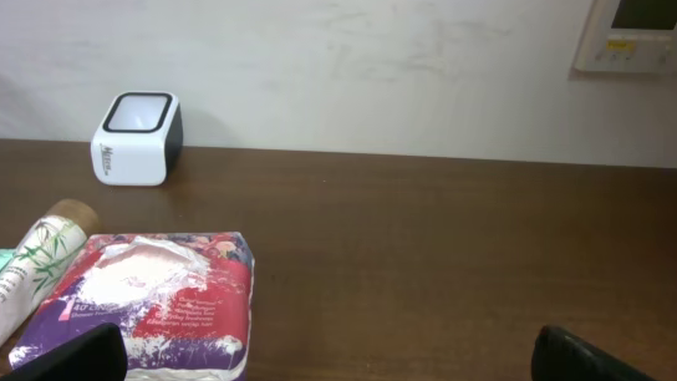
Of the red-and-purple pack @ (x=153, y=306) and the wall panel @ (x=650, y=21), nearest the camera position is the red-and-purple pack.
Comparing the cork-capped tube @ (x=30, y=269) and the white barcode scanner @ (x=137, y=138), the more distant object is the white barcode scanner.
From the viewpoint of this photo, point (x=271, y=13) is 0.54 meters away.
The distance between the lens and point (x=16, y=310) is 0.28 meters.
